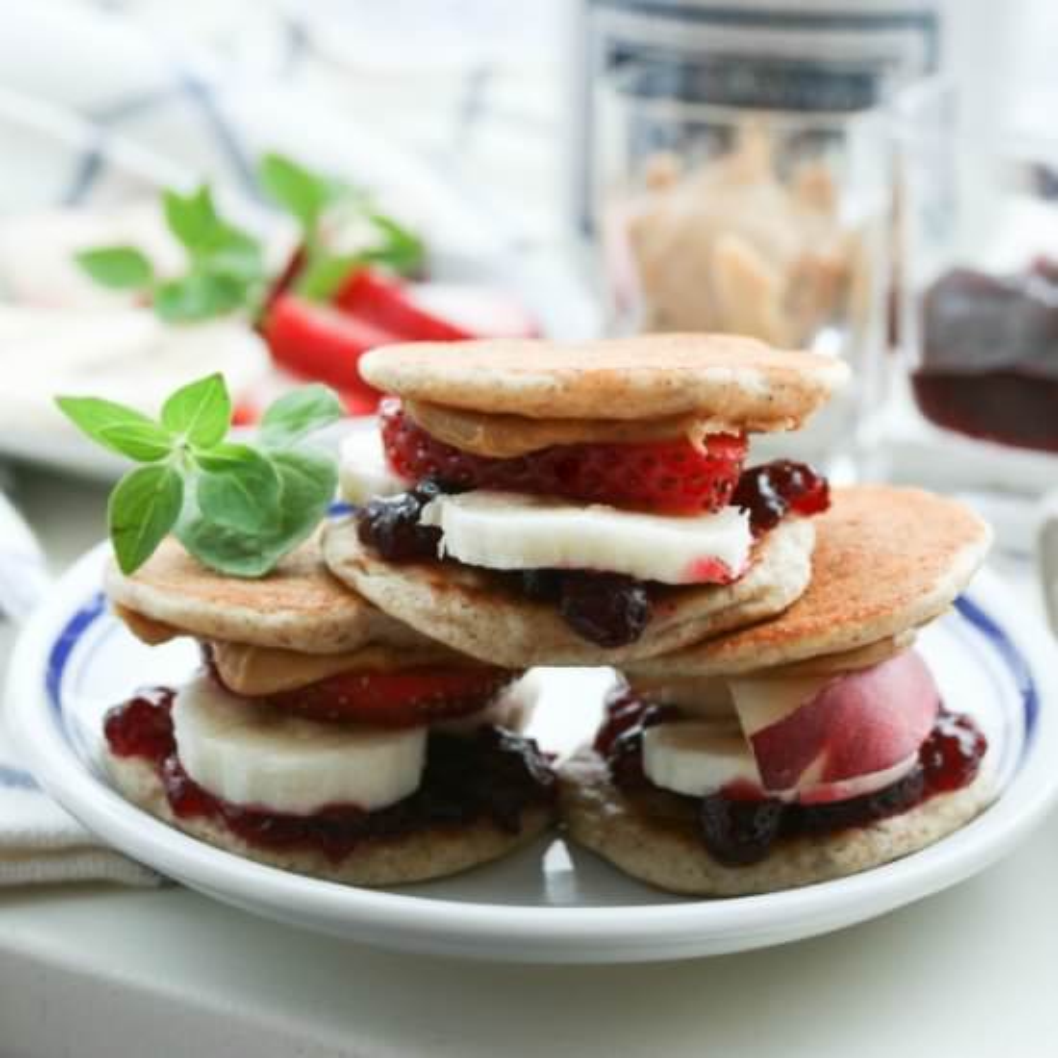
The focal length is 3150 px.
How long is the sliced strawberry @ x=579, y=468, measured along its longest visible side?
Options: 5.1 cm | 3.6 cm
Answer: 5.1 cm
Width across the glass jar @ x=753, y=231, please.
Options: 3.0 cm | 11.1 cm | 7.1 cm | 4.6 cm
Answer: 7.1 cm
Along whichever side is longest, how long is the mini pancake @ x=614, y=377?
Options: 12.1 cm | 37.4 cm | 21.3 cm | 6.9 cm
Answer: 6.9 cm
